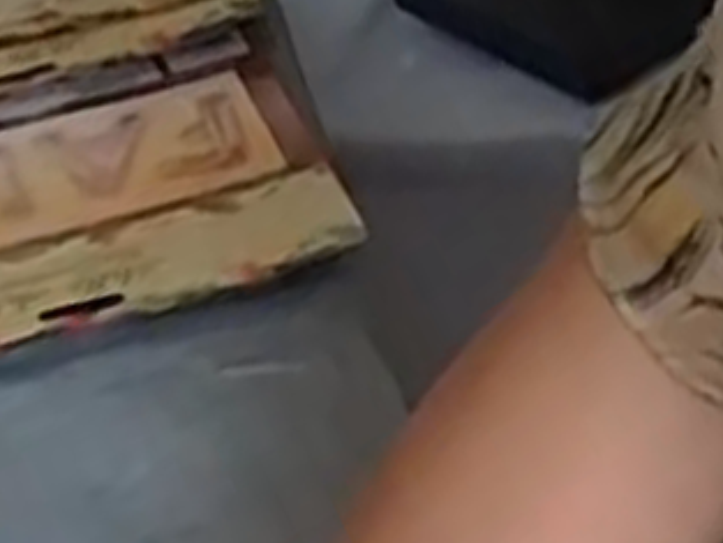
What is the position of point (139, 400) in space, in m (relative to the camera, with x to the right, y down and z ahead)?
(-0.069, 0.041, 0.544)

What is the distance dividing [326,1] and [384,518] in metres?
0.580

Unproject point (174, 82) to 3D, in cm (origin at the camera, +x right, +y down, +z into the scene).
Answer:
(-7.3, -7.4, 68.1)

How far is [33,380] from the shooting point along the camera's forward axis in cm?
55.3

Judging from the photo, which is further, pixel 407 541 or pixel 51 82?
pixel 51 82

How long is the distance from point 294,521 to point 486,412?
5.09 inches

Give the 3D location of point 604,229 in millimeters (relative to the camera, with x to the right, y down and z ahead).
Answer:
(57, -10, 401)

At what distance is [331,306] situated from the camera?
0.582 metres

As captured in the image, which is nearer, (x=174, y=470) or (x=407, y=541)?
(x=407, y=541)

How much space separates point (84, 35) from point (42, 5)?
2.9cm

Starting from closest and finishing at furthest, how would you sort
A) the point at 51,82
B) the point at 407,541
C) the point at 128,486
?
the point at 407,541 → the point at 128,486 → the point at 51,82

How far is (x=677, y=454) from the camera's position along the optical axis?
39.3 centimetres

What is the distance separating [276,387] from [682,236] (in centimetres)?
19.9

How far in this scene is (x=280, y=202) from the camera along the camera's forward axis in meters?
0.603

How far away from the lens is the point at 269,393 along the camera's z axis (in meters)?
0.550

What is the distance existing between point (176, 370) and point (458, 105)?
12.09 inches

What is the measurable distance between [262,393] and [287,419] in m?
0.015

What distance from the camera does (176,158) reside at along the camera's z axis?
2.087 feet

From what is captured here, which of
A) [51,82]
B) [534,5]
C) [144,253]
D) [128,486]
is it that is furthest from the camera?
[534,5]

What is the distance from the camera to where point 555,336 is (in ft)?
1.319

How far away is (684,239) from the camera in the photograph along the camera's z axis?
38.5cm

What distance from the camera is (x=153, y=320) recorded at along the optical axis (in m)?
0.569

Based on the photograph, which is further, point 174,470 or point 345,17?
point 345,17
